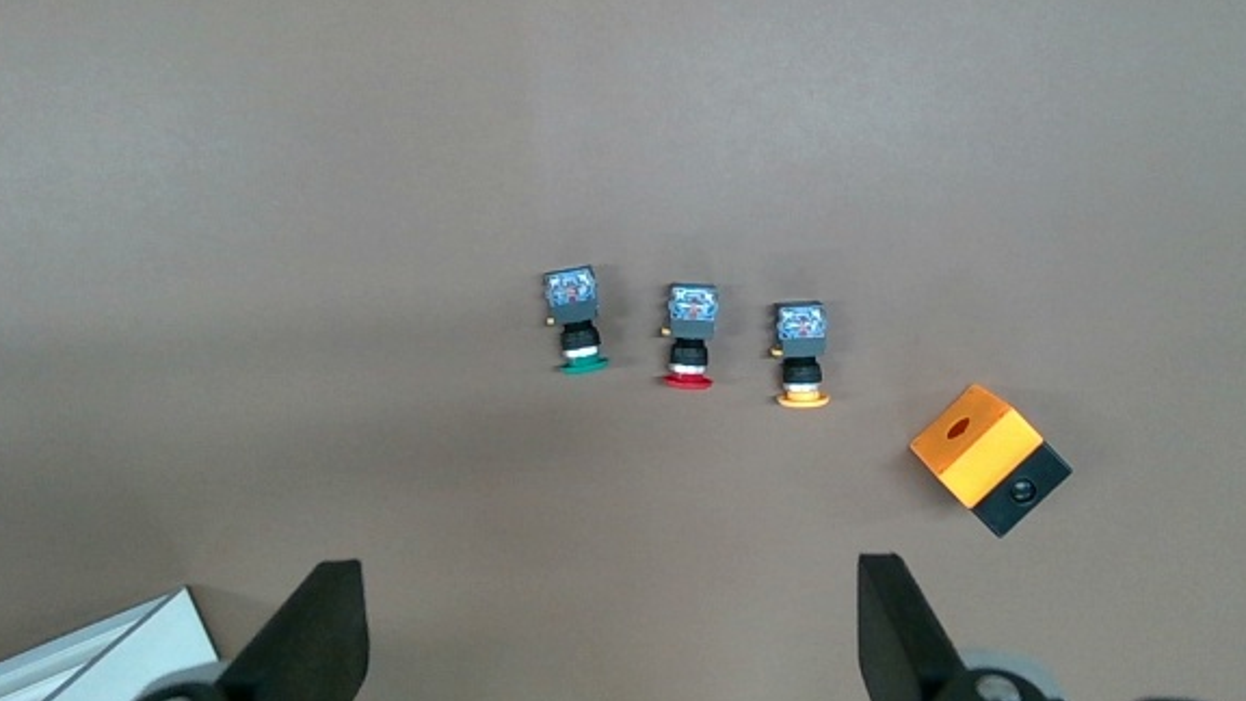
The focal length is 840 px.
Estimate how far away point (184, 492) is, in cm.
66.6
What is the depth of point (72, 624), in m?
0.678
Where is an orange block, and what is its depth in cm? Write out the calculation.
Position in the image: (976, 442)
Edges: (940, 477), (1014, 407)
Apparent size = √((1014 - 940)² + (477 - 407)²) = 102 px
Real size ≈ 7.1 cm
Distance from the camera = focal length · real size / apparent size = 840 · 7.1 / 102 = 58.5 cm
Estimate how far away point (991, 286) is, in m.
0.647
